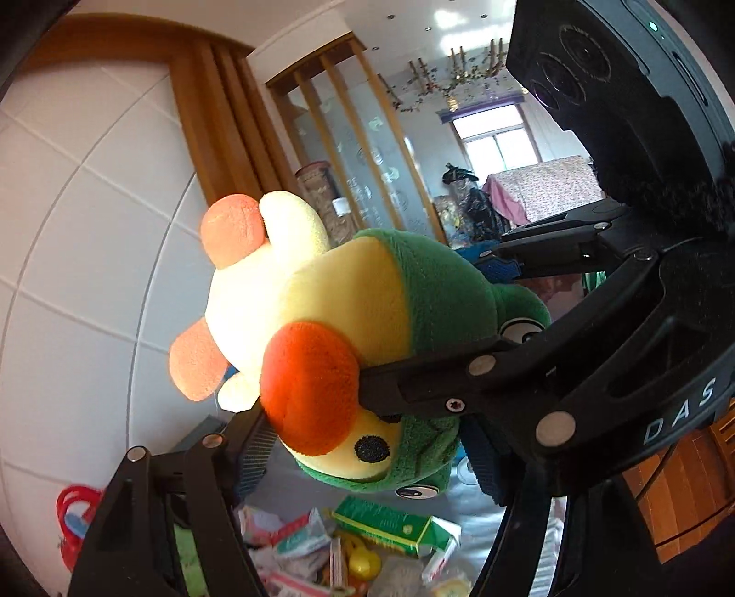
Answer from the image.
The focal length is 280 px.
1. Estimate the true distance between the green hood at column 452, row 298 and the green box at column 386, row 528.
0.39 m.
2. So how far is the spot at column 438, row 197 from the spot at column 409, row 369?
4.13 m.
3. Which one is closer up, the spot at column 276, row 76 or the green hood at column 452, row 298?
The green hood at column 452, row 298.
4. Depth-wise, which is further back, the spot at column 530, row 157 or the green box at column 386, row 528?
The spot at column 530, row 157.
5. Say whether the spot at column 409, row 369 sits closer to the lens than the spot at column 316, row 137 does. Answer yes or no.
Yes.
